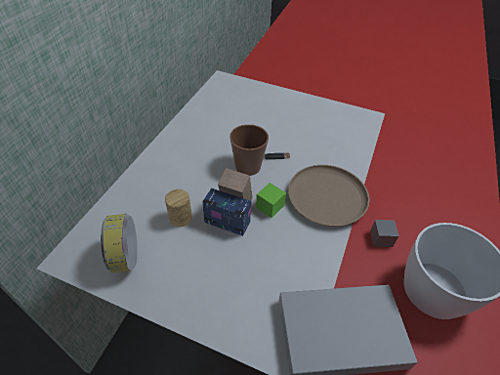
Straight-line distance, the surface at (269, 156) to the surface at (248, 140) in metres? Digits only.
0.056
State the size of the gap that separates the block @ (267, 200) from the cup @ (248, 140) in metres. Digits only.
0.053
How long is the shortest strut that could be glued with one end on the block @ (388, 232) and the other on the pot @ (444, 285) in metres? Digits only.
0.033
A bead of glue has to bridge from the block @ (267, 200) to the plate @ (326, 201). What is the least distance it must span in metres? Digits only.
0.010
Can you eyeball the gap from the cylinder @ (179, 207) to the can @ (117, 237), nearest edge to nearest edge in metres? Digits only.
0.056
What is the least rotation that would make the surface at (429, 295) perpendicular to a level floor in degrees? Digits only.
6
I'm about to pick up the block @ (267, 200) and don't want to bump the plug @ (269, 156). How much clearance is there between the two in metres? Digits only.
0.093
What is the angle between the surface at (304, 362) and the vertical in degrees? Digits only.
90
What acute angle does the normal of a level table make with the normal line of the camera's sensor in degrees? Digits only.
42
